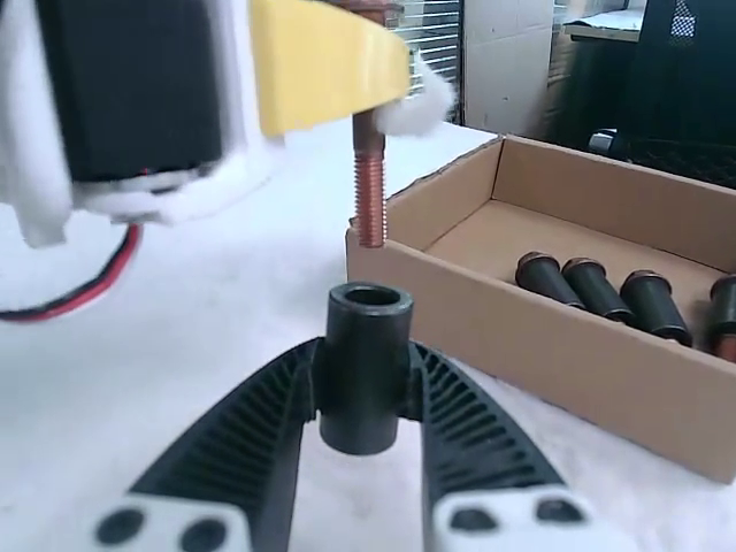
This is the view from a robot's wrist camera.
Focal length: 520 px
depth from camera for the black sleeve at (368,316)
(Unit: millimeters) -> 113 mm
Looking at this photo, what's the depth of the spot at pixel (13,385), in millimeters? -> 187 mm
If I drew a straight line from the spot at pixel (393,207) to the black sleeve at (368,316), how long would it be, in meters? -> 0.128 m
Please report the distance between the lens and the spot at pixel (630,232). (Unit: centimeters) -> 28.6 cm
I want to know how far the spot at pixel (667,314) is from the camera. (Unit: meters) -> 0.202 m
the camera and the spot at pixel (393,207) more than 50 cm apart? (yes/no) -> no
